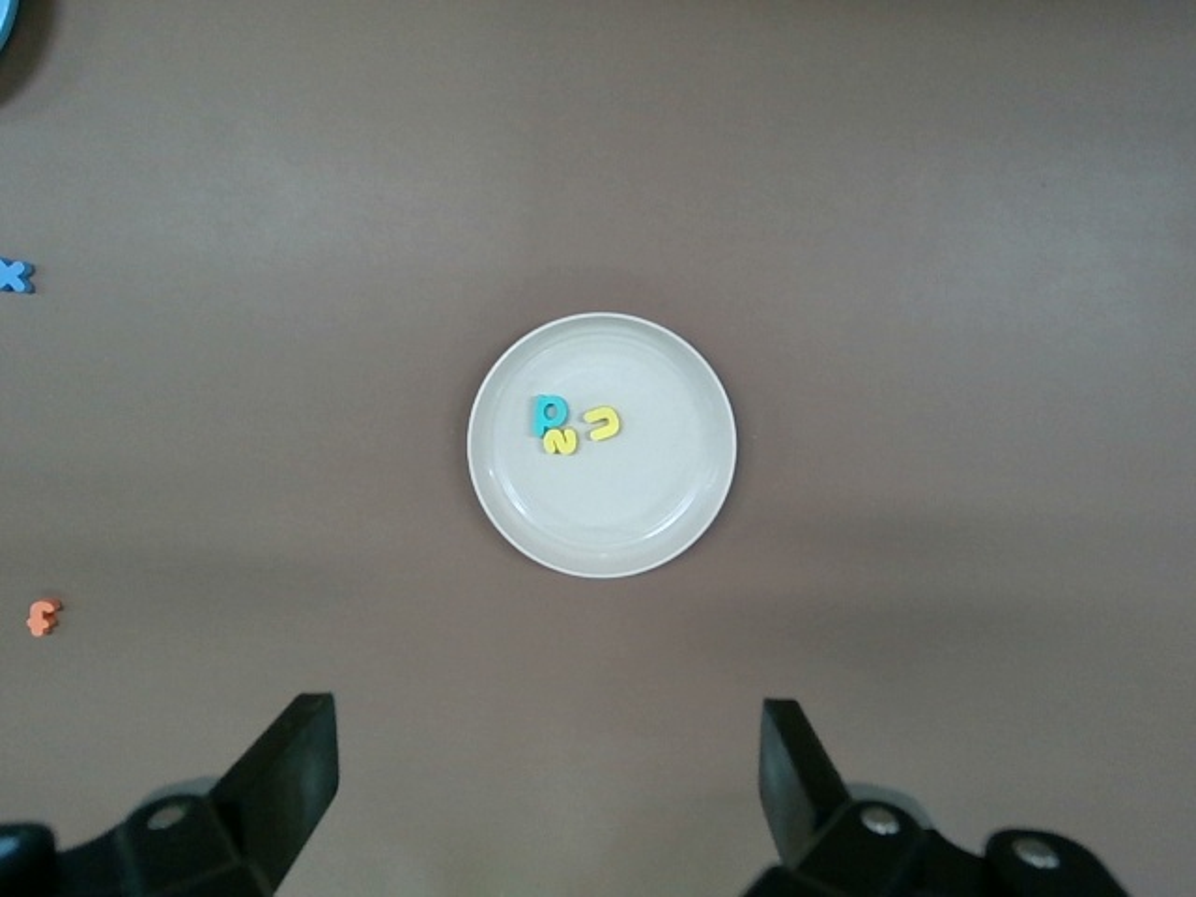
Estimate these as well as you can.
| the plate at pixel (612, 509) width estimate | 0.198 m. |
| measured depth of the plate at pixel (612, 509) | 0.561 m. |
